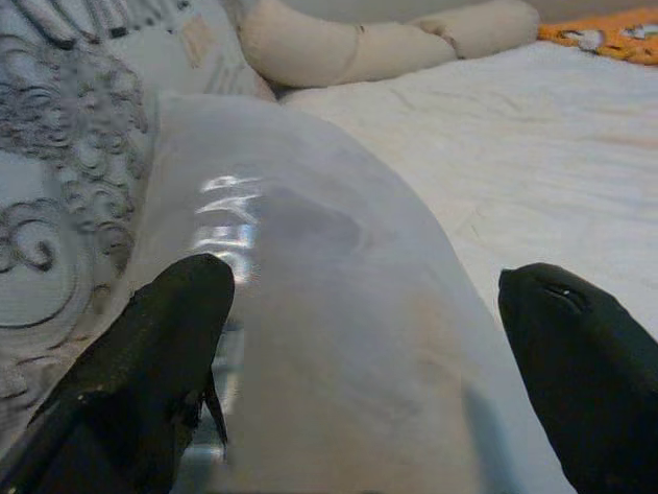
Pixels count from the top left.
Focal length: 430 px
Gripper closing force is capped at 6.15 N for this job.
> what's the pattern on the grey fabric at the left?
It has dark, curling scrollwork with swirls.
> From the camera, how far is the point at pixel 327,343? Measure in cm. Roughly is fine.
approx. 13cm
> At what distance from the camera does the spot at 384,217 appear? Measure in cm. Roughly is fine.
approx. 21cm
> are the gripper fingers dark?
Yes, both are dark.
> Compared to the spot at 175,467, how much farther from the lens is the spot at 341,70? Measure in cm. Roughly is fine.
approx. 98cm
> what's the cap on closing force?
6.15 N
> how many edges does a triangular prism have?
Nine edges
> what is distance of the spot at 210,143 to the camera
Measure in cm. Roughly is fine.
approx. 23cm
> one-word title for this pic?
Bedding
